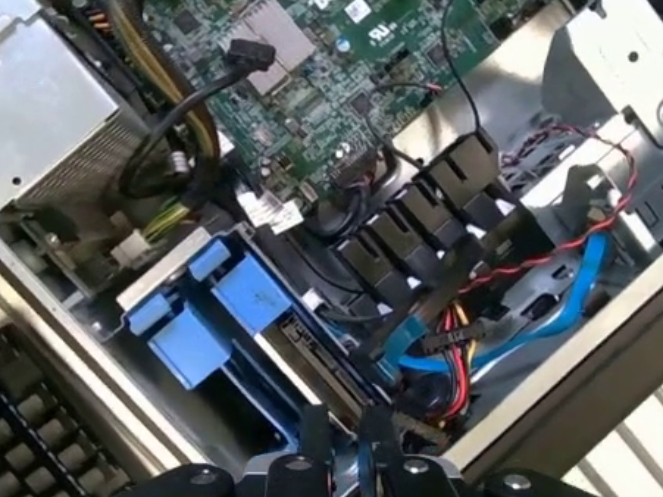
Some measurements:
### How far off is the disk at x=325, y=371 from whoever took this picture, in inches? Use a full sentence.
The estimated depth of the disk at x=325, y=371 from the camera is 9.5 inches.

### How far back from the lens is the blue plastic drive carriers at x=191, y=346, in inches? Use a full sentence.
Along the camera's viewing axis, the blue plastic drive carriers at x=191, y=346 are 8.9 inches out.

### How far off is the surface at x=41, y=460 from whoever took this picture, in inches? Tell me briefly.
The depth of the surface at x=41, y=460 is 13.4 inches.

### please estimate depth for the surface at x=56, y=108
[inches] Use a full sentence.
The picture puts the surface at x=56, y=108 at a depth of 8.1 inches.

